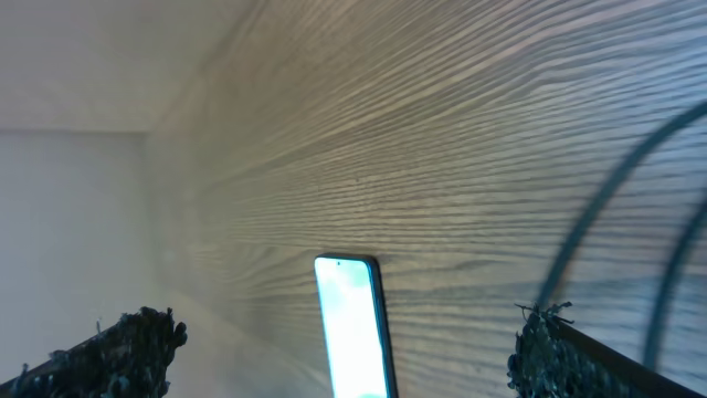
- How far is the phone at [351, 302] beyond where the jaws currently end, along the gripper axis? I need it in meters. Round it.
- 0.14m or so.
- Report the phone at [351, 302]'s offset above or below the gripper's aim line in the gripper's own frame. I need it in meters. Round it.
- It's 0.12m down.
